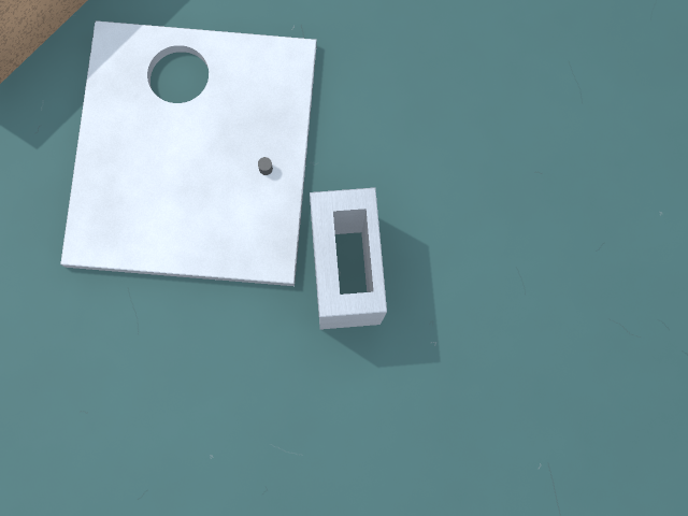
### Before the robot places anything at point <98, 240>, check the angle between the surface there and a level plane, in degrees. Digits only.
0

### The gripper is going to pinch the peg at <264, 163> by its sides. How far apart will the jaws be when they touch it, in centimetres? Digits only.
0.8

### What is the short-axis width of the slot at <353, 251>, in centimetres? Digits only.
1.7

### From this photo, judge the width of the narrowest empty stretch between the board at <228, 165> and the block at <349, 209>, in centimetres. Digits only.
0.6

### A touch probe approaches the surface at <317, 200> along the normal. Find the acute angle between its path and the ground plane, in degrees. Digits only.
90

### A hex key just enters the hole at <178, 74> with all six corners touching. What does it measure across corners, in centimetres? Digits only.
3.6

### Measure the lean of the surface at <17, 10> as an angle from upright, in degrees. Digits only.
0

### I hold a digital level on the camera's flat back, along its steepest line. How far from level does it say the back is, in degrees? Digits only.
11

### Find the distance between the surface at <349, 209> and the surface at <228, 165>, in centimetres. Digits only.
9.2

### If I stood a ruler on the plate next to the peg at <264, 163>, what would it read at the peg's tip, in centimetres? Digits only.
1.0

